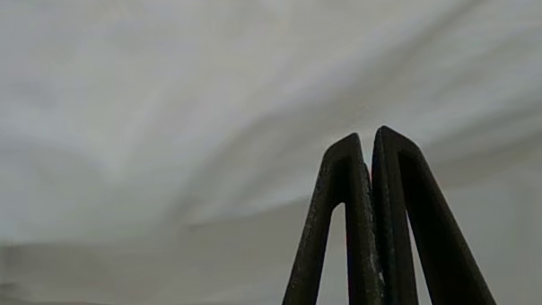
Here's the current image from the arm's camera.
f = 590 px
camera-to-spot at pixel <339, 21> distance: 0.318 meters
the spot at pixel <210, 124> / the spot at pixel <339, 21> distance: 0.089 meters
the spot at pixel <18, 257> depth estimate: 0.519 meters
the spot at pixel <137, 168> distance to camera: 0.320 meters
